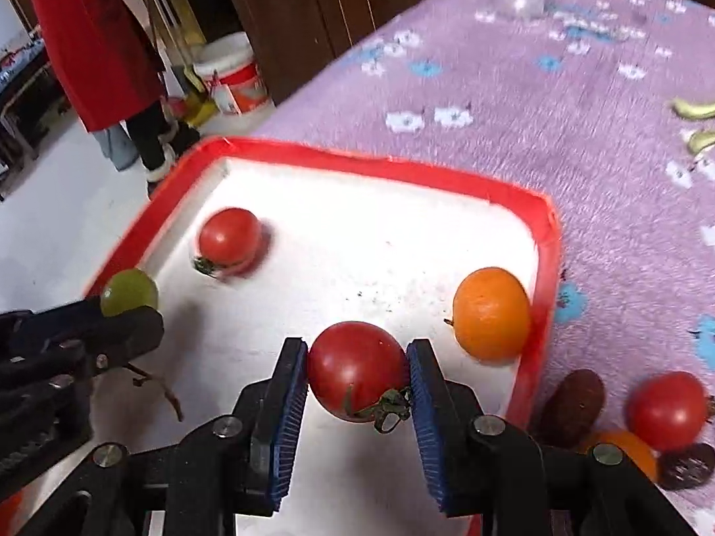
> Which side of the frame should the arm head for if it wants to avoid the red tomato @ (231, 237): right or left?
right
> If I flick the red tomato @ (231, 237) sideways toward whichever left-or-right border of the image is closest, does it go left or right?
left
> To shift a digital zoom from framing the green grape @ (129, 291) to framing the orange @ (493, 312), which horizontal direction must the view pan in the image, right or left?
right
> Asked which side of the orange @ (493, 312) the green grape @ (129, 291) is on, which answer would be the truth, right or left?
left
